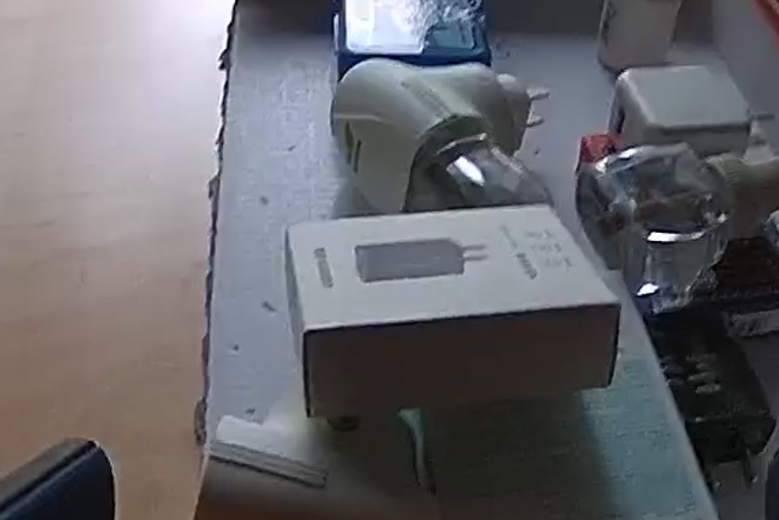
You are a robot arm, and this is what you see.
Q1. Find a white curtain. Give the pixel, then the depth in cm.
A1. no white curtain in this image

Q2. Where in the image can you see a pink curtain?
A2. can't see any pink curtain

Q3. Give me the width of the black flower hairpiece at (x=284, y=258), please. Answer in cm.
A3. black flower hairpiece not visible

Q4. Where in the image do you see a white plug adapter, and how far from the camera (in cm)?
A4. (x=415, y=131), 31.1cm

